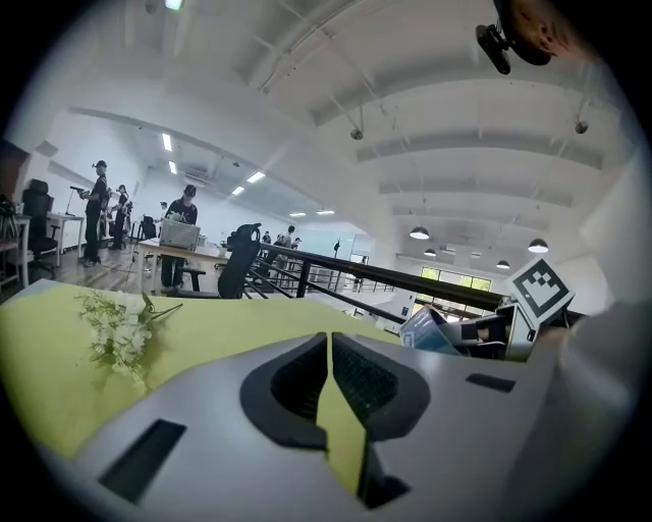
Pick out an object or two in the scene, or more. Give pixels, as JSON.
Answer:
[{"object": "flowers", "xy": [120, 324]}]

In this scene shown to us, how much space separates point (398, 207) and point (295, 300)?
553.0 centimetres

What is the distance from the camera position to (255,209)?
523.4 centimetres

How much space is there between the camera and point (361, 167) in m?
3.817

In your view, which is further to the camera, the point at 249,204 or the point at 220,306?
the point at 249,204

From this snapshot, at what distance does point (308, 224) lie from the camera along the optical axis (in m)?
5.632

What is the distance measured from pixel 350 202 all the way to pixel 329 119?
1.962 metres

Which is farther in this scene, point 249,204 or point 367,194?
point 249,204

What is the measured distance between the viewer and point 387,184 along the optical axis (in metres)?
4.270

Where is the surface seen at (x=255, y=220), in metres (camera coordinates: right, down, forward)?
(-2.640, -1.436, 5.332)

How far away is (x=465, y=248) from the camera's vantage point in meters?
4.518

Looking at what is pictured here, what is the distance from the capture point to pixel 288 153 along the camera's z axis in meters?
2.341

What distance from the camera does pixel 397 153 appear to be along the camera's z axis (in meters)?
2.821

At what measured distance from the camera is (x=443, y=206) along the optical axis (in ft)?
13.234

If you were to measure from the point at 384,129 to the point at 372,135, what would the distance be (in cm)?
29.7

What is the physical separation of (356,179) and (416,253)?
11.533 ft

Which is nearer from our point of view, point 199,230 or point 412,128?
point 199,230

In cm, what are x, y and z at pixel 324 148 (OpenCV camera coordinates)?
(-4.1, -234.7, 284.2)
